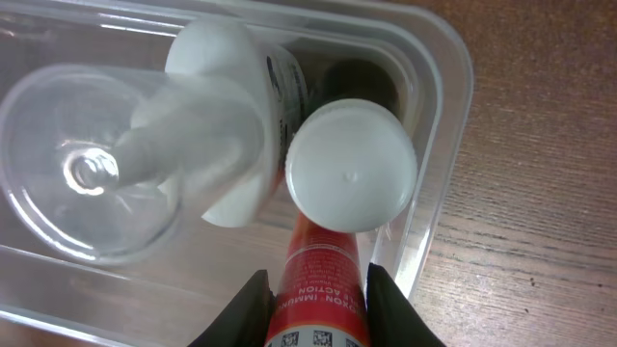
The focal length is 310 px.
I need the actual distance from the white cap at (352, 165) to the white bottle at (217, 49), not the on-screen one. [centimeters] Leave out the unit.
4.6
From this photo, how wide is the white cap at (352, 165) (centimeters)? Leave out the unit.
3.1
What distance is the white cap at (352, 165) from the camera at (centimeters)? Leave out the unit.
7.4
